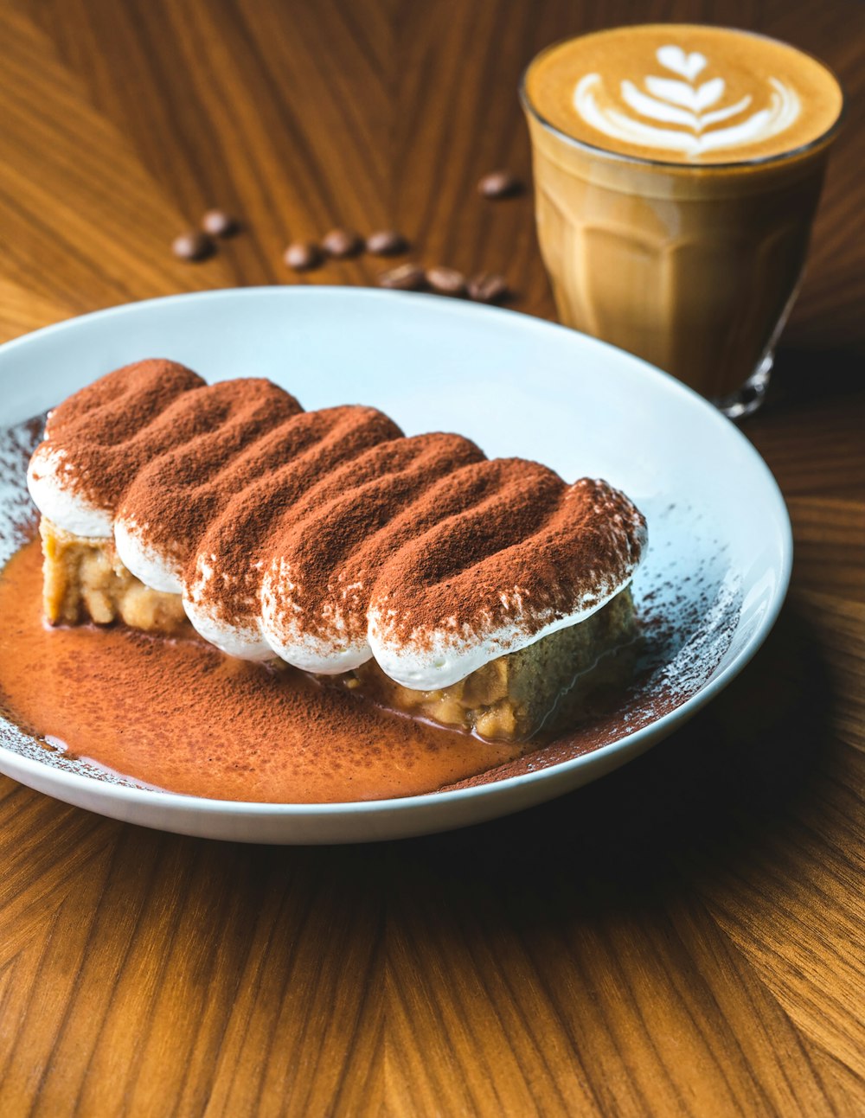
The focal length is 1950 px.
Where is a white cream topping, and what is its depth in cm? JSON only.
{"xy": [278, 603], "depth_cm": 39.5}
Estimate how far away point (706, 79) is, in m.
0.502
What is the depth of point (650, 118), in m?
0.491
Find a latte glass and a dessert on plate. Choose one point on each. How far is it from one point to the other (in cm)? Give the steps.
Latte glass: at (675, 220), depth ≈ 47.6 cm
Dessert on plate: at (332, 546), depth ≈ 39.9 cm
Gap in the image plane ≈ 11.3 cm
Depth gap = 47.6 − 39.9 = 7.7 cm
Total distance = √(gap in the image plane² + depth gap²) = √(11.3² + 7.7²) = 13.7 cm
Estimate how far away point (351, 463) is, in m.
0.418
